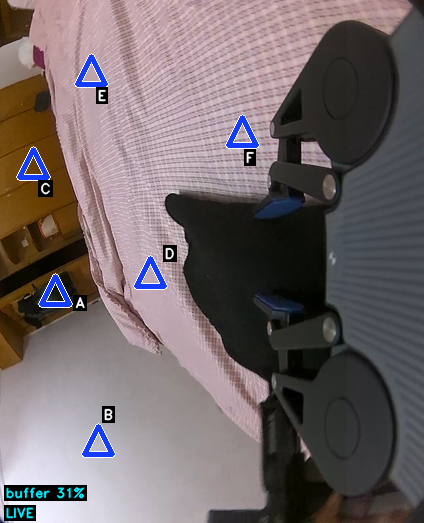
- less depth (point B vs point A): point B
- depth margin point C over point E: 1.576 m
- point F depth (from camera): 0.193 m
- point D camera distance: 0.638 m
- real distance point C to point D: 2.401 m
